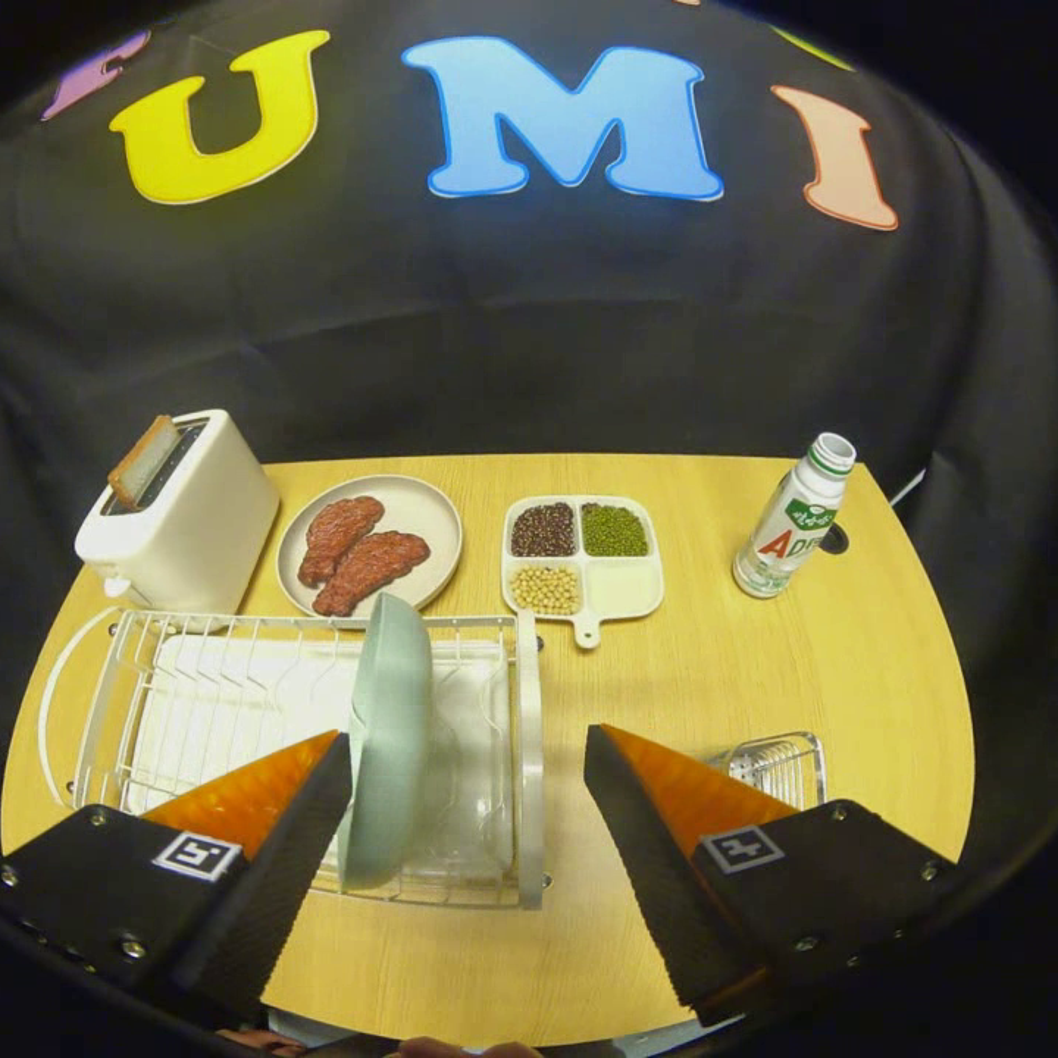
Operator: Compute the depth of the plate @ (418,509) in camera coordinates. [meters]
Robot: Maybe 0.531 m.
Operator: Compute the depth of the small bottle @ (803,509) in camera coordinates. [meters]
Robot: Maybe 0.322 m.
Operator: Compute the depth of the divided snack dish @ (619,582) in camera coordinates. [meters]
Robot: Maybe 0.439 m.
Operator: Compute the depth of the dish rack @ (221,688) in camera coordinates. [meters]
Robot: Maybe 0.392 m.
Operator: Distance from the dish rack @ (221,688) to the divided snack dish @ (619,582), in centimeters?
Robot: It comes to 39.5 cm.
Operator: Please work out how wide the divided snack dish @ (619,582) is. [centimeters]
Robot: 15.7 cm
